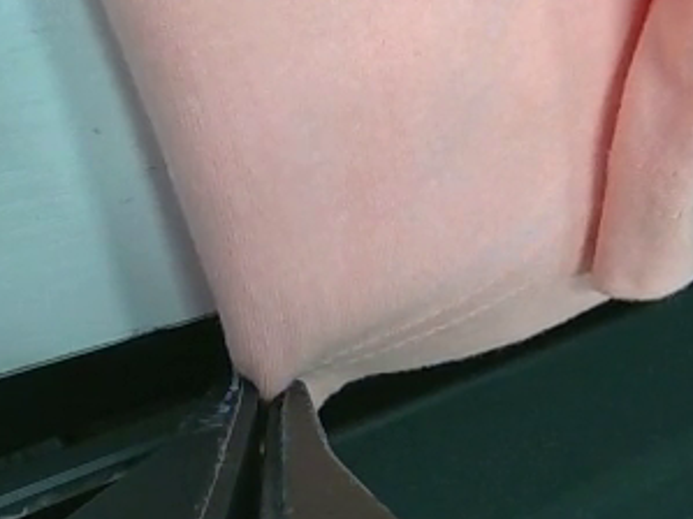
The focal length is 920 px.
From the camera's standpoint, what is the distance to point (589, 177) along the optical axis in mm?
165

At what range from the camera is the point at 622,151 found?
0.17m

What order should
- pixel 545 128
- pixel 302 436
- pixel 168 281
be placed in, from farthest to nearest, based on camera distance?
pixel 545 128 → pixel 168 281 → pixel 302 436

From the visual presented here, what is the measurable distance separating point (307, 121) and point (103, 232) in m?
0.03

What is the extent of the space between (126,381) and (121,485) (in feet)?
0.14

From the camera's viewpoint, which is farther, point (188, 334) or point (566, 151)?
point (566, 151)

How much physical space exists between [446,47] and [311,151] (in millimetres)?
27

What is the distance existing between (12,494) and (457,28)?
0.313ft

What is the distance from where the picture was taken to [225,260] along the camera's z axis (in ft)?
0.42

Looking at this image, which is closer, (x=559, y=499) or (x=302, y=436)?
(x=302, y=436)

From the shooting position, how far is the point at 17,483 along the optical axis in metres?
0.13

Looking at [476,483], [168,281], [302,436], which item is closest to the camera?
[302,436]

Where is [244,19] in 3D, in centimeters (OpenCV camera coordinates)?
(-1.4, -3.2, 12.1)

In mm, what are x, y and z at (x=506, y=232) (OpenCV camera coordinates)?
(27, -4, 156)

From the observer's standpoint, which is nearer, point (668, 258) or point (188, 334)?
point (188, 334)

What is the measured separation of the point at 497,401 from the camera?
180mm

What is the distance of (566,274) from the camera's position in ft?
0.55

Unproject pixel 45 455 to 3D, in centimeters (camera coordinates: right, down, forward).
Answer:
(-4.4, 2.9, 13.0)

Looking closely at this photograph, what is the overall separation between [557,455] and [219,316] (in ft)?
0.31

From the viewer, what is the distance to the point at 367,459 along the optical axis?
0.17 meters

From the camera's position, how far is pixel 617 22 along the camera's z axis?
161 mm

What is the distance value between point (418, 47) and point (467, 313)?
1.83 inches

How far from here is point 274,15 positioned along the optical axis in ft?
0.40
